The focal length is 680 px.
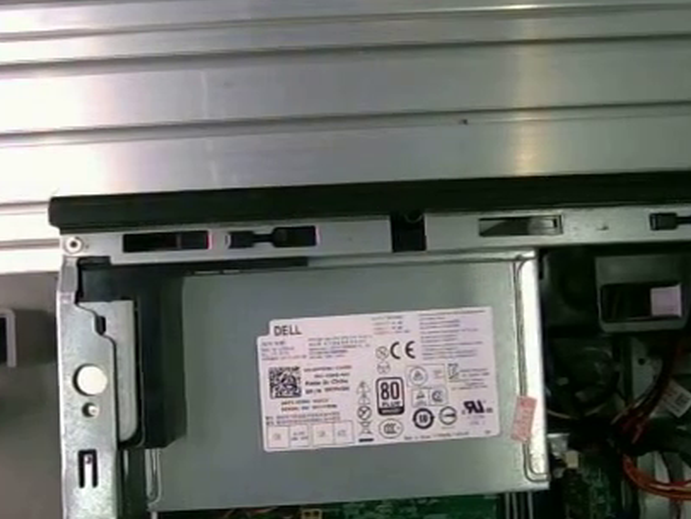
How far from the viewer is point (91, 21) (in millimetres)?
382

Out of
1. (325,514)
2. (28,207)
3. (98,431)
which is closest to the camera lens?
(98,431)

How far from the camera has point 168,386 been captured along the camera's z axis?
0.209m

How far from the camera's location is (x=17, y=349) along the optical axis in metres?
0.321

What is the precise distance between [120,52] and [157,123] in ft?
0.153

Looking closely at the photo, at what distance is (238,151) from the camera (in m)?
0.382

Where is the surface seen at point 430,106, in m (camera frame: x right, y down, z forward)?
(0.048, -0.086, 0.393)

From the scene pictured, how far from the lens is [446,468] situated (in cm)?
21.8

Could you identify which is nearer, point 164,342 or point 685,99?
point 164,342

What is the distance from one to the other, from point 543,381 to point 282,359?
8.5 centimetres

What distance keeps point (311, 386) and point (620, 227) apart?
111 mm

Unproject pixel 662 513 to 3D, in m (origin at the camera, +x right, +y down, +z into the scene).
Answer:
(0.169, 0.135, 0.360)

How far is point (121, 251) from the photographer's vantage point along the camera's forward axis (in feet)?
0.676

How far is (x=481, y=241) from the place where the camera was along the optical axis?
21.6 centimetres

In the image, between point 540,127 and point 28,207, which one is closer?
point 28,207

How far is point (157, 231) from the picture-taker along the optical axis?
0.208 meters

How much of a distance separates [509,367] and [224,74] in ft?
0.813

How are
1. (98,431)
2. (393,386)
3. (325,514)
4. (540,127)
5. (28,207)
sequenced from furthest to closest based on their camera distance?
(540,127) > (28,207) > (325,514) > (393,386) > (98,431)

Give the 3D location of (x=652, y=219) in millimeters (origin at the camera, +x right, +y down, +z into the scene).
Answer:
(97, -12, 221)

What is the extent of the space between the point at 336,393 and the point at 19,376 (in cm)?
22.5

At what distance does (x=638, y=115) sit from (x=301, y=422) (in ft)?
0.966

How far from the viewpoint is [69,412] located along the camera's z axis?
0.196 metres
